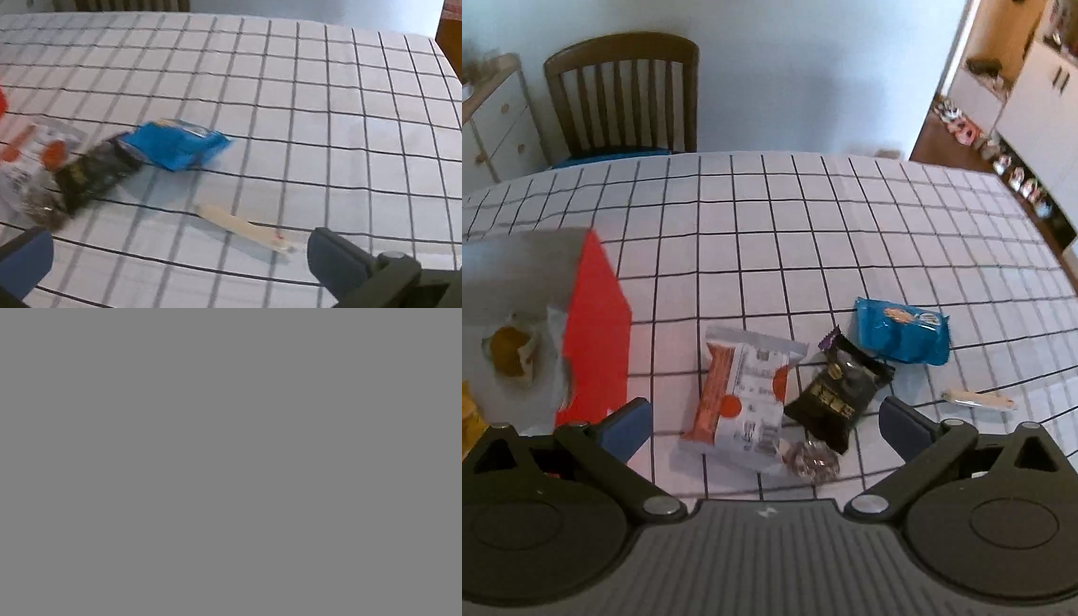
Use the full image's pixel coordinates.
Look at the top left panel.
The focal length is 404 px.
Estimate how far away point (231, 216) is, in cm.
30.6
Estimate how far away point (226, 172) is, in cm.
35.1
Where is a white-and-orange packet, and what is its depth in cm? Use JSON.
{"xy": [34, 158], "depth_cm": 34.9}
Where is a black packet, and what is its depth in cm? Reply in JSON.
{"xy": [96, 178], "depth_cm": 32.9}
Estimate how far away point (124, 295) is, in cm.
27.8
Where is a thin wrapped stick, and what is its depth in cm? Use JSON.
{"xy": [245, 229], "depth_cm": 29.9}
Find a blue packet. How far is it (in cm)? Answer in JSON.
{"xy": [180, 145], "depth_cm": 32.2}
